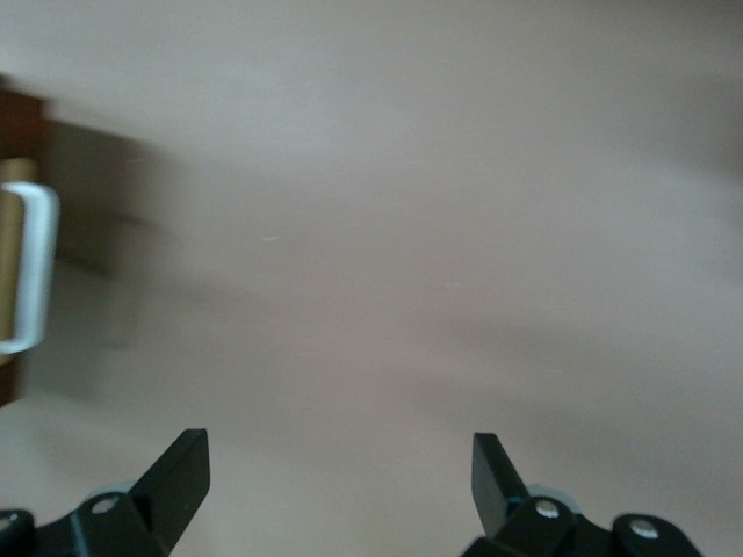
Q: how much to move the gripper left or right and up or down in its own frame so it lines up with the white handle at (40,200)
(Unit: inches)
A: 12 to the left, then 4 up
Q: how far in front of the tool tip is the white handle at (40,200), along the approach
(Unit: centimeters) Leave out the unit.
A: 26
